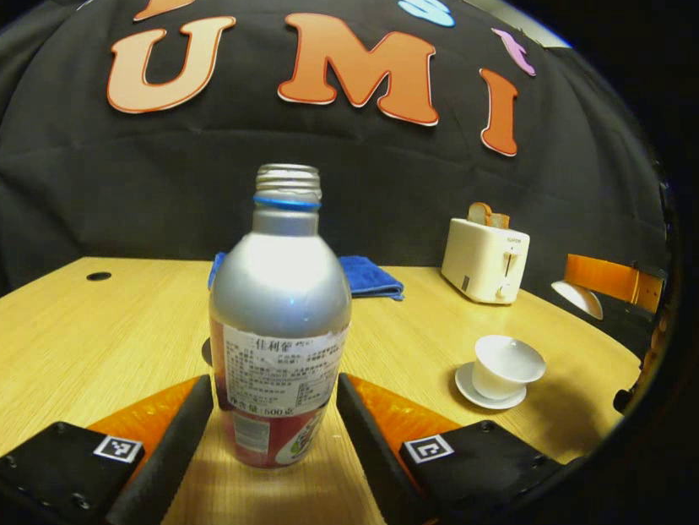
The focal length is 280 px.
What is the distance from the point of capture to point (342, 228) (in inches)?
24.05

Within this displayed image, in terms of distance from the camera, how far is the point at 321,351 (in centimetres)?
10.2

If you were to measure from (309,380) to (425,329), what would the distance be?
31.4 cm

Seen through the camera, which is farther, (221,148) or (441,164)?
(441,164)

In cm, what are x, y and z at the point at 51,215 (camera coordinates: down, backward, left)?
(-14.3, -33.7, 69.3)

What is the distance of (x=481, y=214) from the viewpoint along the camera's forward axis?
588 millimetres

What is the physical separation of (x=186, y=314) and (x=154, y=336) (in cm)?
7.0

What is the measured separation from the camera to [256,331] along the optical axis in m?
0.090

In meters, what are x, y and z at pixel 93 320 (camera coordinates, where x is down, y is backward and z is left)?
(0.092, -0.230, 0.331)

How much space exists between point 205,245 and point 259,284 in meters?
0.521

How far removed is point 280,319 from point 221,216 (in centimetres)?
50.8

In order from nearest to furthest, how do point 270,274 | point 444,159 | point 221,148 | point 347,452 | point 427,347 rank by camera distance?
1. point 270,274
2. point 347,452
3. point 427,347
4. point 221,148
5. point 444,159

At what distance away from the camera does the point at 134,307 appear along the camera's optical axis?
29.2 cm

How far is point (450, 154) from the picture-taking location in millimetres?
589

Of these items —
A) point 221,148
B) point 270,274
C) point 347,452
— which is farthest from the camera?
point 221,148

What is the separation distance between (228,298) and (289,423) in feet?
0.257

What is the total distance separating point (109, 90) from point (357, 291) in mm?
733

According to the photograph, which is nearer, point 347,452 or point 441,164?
point 347,452

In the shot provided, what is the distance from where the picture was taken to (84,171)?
348 millimetres

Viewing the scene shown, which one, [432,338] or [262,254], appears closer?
[262,254]

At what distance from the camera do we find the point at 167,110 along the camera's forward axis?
1.246ft

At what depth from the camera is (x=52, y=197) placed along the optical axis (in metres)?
0.324

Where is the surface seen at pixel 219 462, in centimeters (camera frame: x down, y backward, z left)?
(16.4, -12.5, 7.8)
